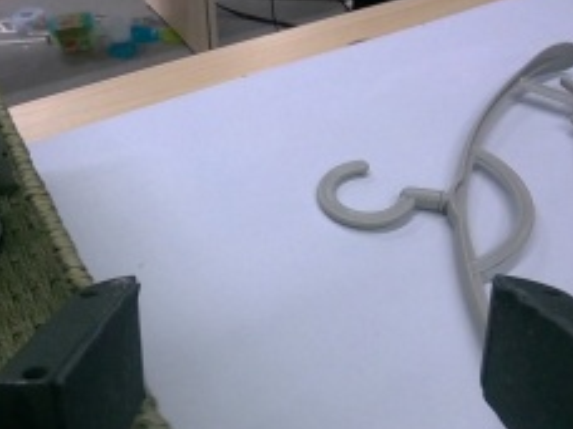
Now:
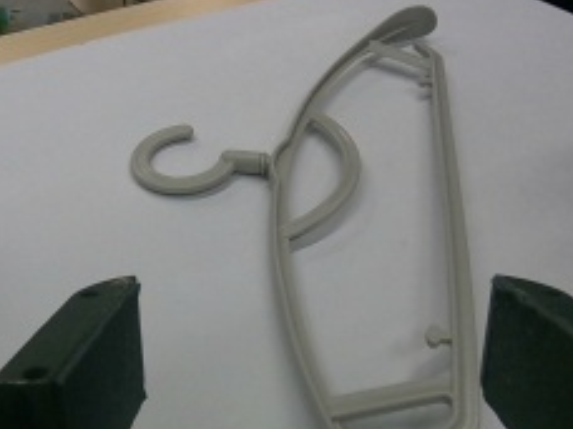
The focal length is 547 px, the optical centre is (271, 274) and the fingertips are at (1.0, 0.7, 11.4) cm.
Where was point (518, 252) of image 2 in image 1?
out of view
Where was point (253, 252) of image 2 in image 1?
[446, 285]
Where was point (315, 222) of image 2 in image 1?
[502, 258]
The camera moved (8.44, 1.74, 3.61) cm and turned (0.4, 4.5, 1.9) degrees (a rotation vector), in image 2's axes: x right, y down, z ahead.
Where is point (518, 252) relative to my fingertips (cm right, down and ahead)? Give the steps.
Same point in image 1: out of view, so can't triangulate
Estimated depth: about 29.1 cm
Right of the camera = (x - centre x) * depth / focal length = (518 - 271) * 29.1 / 547 = 13.1 cm
Down from the camera = (y - centre y) * depth / focal length = (252 - 274) * 29.1 / 547 = -1.2 cm
From the fingertips = (right, down, depth) - fingertips = (13.1, -1.2, 29.1) - (1.0, 0.7, 11.4) = (12.1, -1.9, 17.7) cm
Between the fingers? no
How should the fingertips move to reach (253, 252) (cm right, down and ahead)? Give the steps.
Same point in image 1: (446, 285)
Lens distortion: small
Without the rotation = (446, 285) rotated by (-0.4, -4.5, -1.9) degrees = (400, 284)
Parallax in x = 400 - 253 = 147 px
Pixels from centre = 400 - 271 = 129 px
Depth = (focal length * move right - pixels from centre * move ahead) / parallax = (547 * 8.44 - 129 * 3.61) / 147 = (4616.68 - 465.69) / 147 = 4150.99 / 147 = 28.2 cm
Right of the camera = (x - centre x) * depth / focal length = (253 - 271) * 28.2 / 547 = -0.9 cm
Down from the camera = (y - centre y) * depth / focal length = (252 - 274) * 28.2 / 547 = -1.1 cm
From the fingertips = (right, down, depth) - fingertips = (-0.9, -1.1, 28.2) - (1.0, 0.7, 11.4) = (-1.9, -1.8, 16.8) cm
Between the fingers? no
